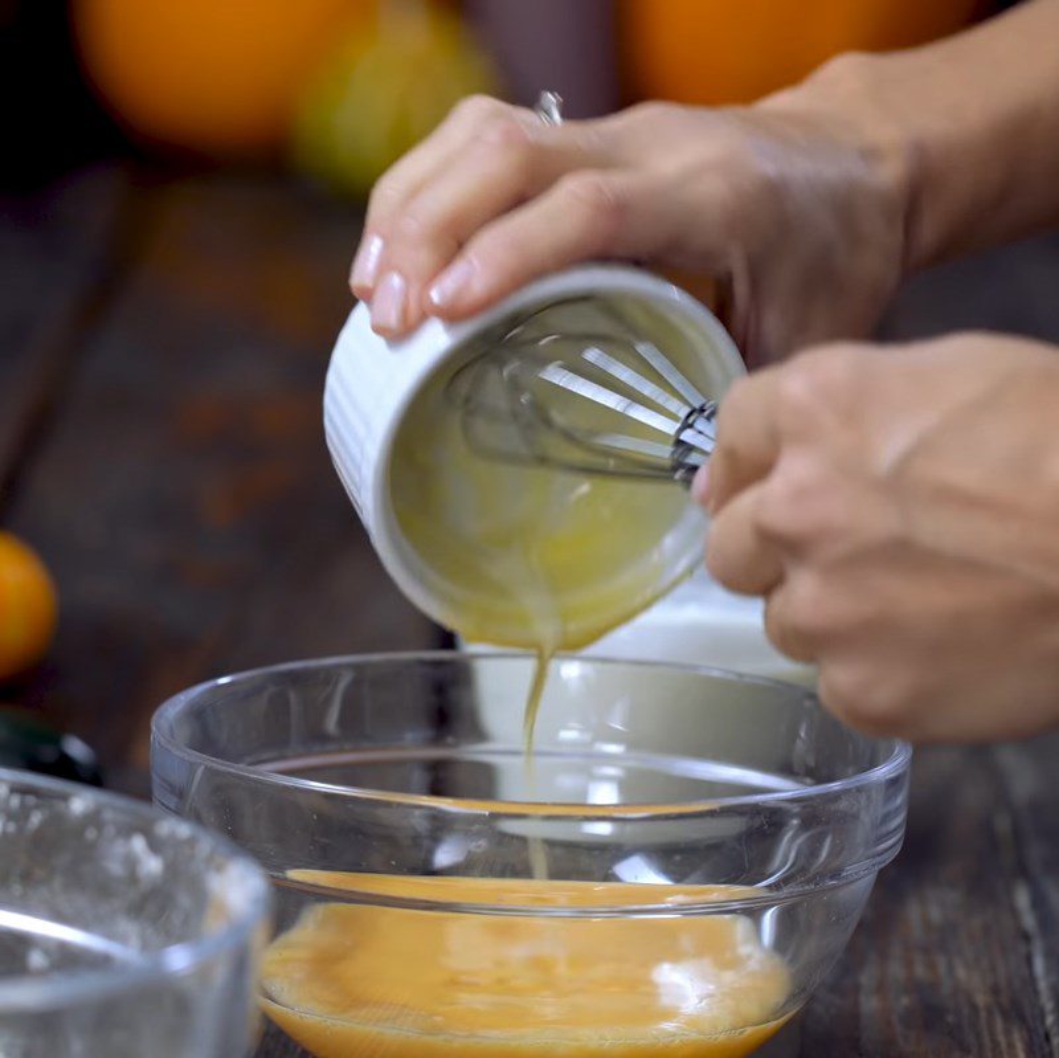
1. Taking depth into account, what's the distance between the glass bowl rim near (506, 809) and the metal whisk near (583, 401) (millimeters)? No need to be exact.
143 millimetres
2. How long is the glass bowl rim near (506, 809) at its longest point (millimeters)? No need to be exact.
170 millimetres
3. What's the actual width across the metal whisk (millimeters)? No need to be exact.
41 millimetres
